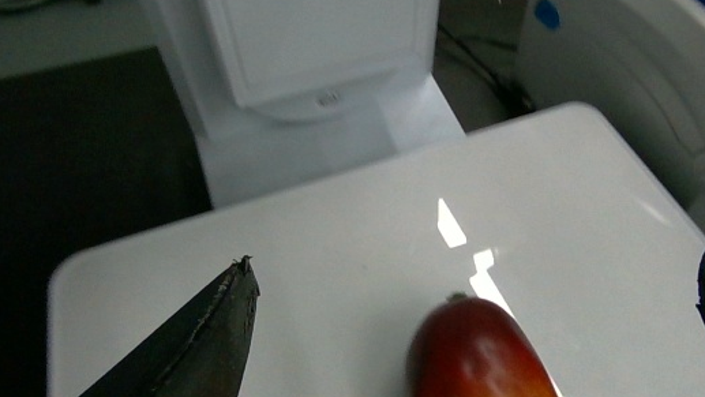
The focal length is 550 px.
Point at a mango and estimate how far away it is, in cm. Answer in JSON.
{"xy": [491, 385], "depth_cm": 21.9}
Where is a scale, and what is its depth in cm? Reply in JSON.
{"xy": [317, 269], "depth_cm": 32.6}
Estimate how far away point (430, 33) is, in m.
0.349
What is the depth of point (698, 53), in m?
0.344
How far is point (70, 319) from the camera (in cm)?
29.5
